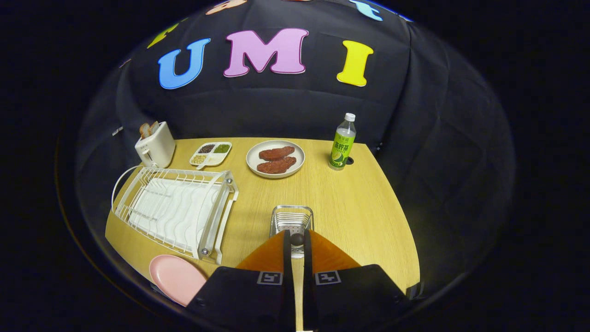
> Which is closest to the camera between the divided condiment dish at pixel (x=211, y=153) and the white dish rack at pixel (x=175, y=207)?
white dish rack
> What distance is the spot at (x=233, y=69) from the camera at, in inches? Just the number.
17.6
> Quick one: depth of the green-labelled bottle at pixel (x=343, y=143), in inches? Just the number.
16.7
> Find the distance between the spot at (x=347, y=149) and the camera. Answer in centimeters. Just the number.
43.7
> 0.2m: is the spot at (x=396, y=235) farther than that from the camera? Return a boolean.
True
